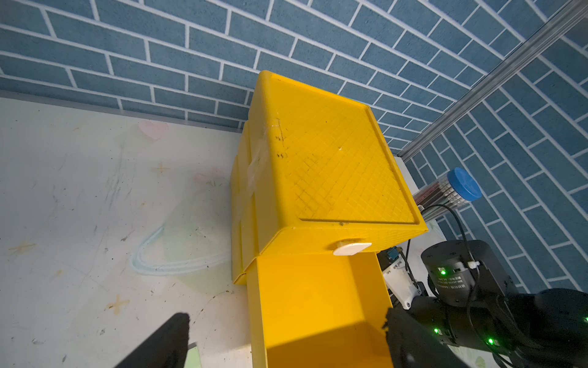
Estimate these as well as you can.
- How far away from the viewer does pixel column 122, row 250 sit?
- 30.3 cm
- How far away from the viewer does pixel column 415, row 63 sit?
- 49.9 cm
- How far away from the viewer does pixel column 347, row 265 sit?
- 33.7 cm
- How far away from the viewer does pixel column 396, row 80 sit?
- 53.1 cm
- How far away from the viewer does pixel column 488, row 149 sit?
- 60.5 cm
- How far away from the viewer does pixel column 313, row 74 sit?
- 46.5 cm
